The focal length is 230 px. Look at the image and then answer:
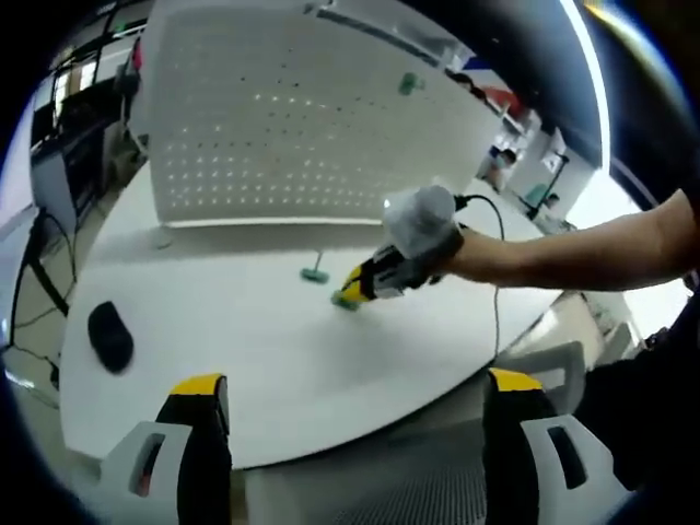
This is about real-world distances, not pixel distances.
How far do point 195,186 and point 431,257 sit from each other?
0.36m

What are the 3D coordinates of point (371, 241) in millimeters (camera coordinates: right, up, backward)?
(37, 55, -485)

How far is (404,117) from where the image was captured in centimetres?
35.2

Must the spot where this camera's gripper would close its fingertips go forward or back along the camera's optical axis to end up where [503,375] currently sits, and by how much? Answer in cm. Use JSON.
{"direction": "back", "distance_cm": 3.8}

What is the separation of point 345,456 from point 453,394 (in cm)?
18.9

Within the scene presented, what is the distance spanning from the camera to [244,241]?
1.206 feet

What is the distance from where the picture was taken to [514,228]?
42.06 inches

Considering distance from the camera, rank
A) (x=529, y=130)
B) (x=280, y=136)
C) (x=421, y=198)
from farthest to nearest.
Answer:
(x=529, y=130) → (x=280, y=136) → (x=421, y=198)

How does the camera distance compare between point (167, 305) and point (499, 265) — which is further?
point (167, 305)

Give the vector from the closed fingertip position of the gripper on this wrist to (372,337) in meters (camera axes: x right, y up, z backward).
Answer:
(0.029, -0.049, -0.196)

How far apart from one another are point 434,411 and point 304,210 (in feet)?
1.34

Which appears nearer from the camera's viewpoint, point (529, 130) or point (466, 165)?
point (466, 165)

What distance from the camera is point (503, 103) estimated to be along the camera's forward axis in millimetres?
2816

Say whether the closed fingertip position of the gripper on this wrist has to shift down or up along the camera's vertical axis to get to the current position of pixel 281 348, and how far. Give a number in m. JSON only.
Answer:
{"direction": "down", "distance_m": 0.049}

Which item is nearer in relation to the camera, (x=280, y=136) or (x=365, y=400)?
(x=365, y=400)

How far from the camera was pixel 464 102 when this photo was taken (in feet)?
1.17

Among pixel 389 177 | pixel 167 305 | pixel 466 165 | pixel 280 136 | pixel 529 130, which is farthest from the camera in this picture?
pixel 529 130

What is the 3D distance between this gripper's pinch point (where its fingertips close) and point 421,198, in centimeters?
13.6

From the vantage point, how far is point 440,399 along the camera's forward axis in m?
0.28

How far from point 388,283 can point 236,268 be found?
0.23 meters

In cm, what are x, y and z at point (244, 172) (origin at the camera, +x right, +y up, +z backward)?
(-17.6, 15.3, -32.4)

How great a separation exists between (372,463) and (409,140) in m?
0.52

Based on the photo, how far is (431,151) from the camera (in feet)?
1.42

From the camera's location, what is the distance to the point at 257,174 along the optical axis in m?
0.34

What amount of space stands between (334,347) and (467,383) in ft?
0.75

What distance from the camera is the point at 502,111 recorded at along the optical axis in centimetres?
245.6

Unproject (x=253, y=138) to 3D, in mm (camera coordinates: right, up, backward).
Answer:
(-151, 194, -288)
